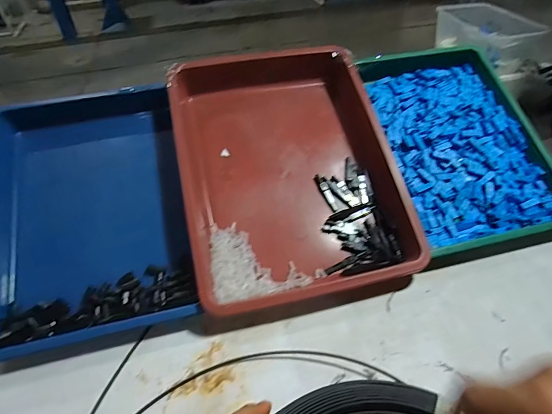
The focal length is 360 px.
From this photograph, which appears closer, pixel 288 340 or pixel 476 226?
pixel 288 340

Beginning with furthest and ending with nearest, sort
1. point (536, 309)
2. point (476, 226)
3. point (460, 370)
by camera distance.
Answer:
point (476, 226) → point (536, 309) → point (460, 370)

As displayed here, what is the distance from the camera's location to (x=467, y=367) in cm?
36.0

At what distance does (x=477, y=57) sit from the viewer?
56.6cm

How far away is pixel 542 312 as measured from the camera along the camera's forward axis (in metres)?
0.399

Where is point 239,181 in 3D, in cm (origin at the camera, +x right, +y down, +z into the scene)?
(-5.1, -3.5, 49.4)

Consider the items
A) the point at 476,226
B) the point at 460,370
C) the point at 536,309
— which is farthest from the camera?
the point at 476,226

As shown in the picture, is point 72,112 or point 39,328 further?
point 72,112

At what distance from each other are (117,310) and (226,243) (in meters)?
0.142

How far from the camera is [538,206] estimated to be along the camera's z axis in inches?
18.48

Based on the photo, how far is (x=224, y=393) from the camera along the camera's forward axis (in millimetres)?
347

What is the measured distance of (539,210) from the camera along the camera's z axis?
46.6cm

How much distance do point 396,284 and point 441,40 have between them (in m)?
0.510

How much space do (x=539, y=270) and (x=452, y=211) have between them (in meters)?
0.120

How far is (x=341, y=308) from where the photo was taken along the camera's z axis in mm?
413

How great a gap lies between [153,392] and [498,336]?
1.185ft

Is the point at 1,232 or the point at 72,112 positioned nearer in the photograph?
the point at 1,232

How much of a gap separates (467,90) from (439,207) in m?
0.215

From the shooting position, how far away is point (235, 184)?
0.491m

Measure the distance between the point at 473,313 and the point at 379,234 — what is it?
136mm

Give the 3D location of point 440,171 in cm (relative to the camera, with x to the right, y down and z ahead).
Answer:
(23.4, -5.0, 50.9)

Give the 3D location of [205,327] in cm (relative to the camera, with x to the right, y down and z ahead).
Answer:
(-7.8, 13.4, 39.9)

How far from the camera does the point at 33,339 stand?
373mm
